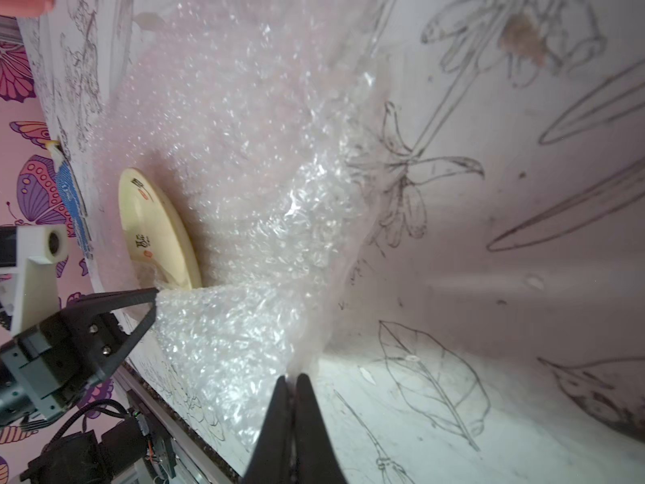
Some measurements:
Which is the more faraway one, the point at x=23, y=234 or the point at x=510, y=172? The farther one is the point at x=23, y=234.
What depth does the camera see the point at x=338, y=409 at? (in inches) Close to 5.8 inches.
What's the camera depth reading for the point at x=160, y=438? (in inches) Roughly 15.1 inches from the viewpoint.
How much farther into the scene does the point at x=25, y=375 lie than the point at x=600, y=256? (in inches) Just about 4.0 inches.
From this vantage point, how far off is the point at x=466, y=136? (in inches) About 3.4 inches.
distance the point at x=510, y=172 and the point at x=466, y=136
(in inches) approx 0.6 inches
